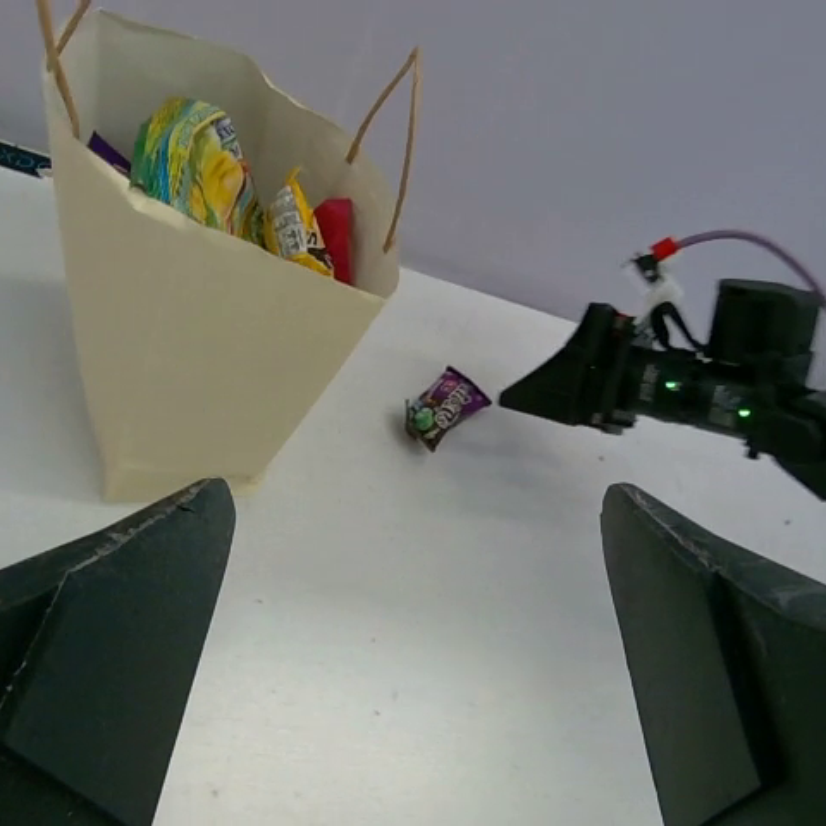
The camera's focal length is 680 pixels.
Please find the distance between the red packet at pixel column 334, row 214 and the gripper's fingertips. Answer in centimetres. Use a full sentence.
Right now, the red packet at pixel column 334, row 214 is 35.0 centimetres from the gripper tips.

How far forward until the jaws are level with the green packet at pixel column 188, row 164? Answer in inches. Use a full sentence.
Looking down the gripper's axis, the fingertips are behind the green packet at pixel column 188, row 164 by 10.6 inches.

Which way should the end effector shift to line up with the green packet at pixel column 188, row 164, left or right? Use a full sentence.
To bring the tool in line with the green packet at pixel column 188, row 164, nudge it left.

